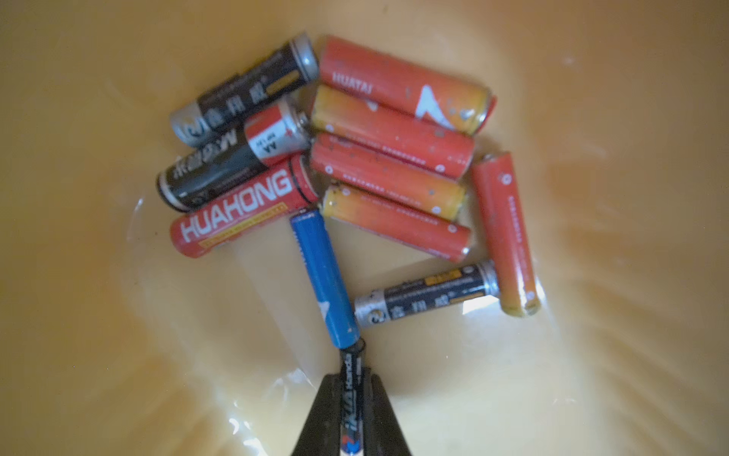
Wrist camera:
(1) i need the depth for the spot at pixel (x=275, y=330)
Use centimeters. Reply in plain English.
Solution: The spot at pixel (x=275, y=330) has a depth from the camera of 9.2 centimeters.
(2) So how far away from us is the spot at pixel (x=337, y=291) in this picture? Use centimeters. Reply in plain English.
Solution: The distance between the lens and the spot at pixel (x=337, y=291) is 7.8 centimeters.
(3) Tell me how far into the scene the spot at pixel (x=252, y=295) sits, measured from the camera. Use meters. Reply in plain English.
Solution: The distance between the lens and the spot at pixel (x=252, y=295) is 0.090 meters.
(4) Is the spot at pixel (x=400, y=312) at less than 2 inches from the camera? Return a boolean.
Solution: False
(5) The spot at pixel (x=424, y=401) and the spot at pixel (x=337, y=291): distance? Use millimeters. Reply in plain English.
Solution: Straight-line distance, the spot at pixel (x=424, y=401) to the spot at pixel (x=337, y=291): 51 millimeters.
